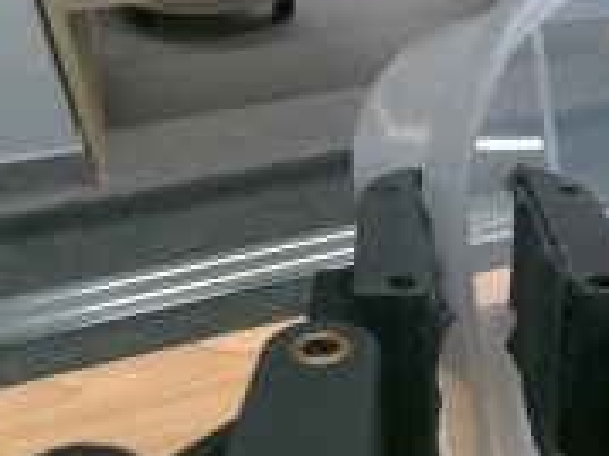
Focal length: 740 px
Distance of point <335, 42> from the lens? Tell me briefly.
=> About 174 cm.
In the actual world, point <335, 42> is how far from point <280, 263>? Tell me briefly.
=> I get 71 cm.
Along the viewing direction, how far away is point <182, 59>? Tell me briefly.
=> Estimated at 172 cm.
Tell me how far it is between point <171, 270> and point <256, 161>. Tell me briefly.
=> Estimated: 30 cm.
